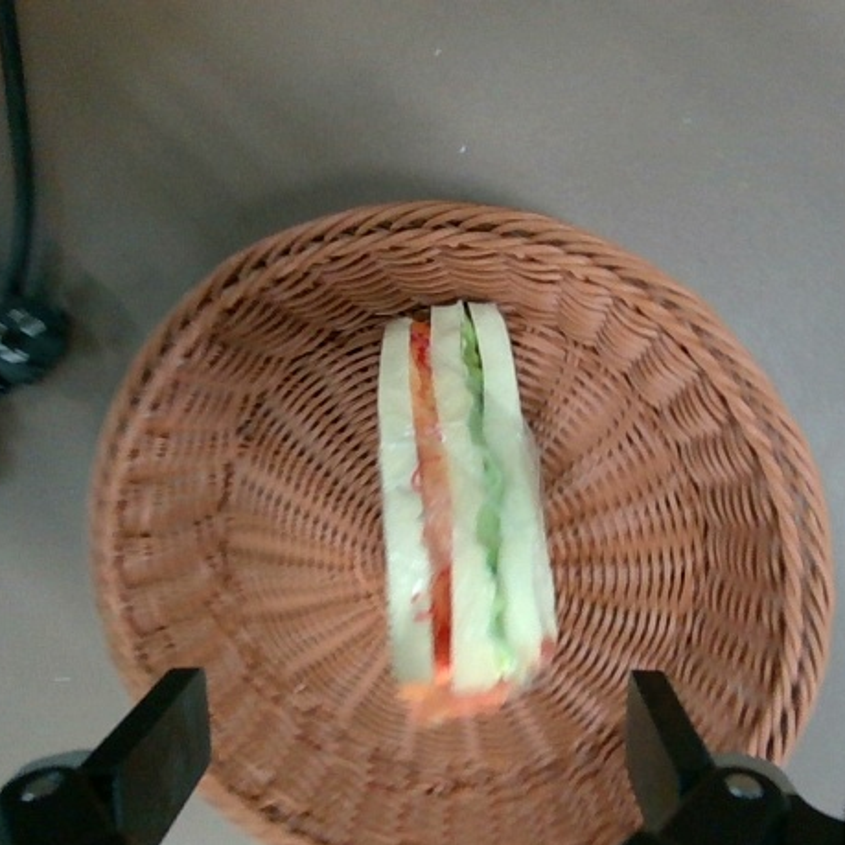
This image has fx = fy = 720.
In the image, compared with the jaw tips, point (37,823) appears lower.
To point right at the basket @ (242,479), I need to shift 94 mm left and 12 mm up.
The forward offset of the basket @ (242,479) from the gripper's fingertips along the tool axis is 166 mm.
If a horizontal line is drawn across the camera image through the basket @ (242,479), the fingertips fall below it.
